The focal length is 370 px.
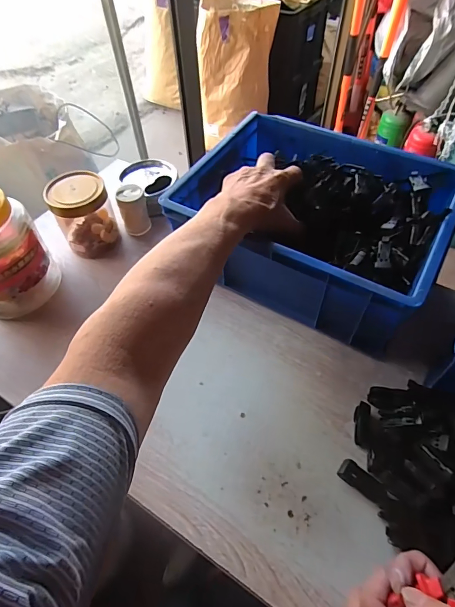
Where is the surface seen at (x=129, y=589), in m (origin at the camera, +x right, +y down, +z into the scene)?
(-0.248, 0.724, 0.948)

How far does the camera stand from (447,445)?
1.257 feet

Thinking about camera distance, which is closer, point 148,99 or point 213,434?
point 213,434

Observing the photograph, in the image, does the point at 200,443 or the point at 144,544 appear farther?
the point at 144,544

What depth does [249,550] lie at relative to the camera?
36.8cm

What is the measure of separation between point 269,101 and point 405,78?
2.255 ft

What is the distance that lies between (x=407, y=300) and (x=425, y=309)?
0.194 meters

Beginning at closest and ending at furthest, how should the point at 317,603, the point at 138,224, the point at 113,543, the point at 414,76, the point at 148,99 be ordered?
the point at 317,603, the point at 138,224, the point at 113,543, the point at 414,76, the point at 148,99

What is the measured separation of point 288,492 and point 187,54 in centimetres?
99.4

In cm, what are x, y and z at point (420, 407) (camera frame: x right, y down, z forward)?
(21.9, 11.9, 42.5)

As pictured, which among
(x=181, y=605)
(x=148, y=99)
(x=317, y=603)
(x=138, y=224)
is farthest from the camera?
(x=148, y=99)

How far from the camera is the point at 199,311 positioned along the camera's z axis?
1.165 feet

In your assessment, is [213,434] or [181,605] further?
[181,605]

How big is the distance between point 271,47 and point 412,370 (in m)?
1.751

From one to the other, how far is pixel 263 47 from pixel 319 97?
611 millimetres

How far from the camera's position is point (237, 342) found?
1.668 ft

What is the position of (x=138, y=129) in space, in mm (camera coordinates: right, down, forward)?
(-230, -448, 965)

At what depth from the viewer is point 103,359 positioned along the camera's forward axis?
25.8 centimetres

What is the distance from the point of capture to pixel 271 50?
5.677ft

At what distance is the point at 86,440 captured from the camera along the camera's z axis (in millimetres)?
220

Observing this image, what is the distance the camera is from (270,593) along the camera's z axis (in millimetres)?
347

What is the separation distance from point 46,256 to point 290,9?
1.767m

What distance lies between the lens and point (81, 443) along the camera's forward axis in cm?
21.6
